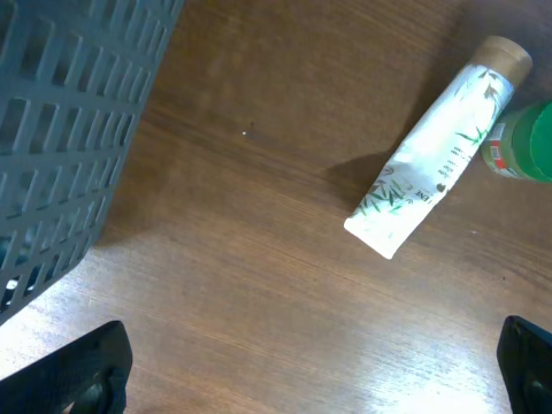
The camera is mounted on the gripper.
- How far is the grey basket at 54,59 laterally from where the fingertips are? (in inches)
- Best guess: 4.9 in left.
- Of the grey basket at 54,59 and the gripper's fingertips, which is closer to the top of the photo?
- The grey basket at 54,59 is nearer the top of the photo than the gripper's fingertips.
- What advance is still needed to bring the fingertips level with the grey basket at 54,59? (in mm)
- About 119 mm, forward only.
